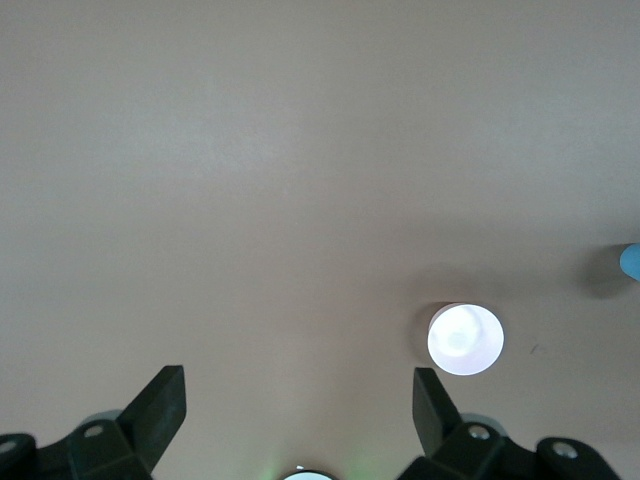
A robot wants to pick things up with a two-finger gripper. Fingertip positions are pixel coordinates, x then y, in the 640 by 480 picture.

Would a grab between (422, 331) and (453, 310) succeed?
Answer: No

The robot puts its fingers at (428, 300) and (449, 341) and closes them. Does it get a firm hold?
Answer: Yes

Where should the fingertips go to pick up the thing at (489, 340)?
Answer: [[440, 301], [453, 328]]

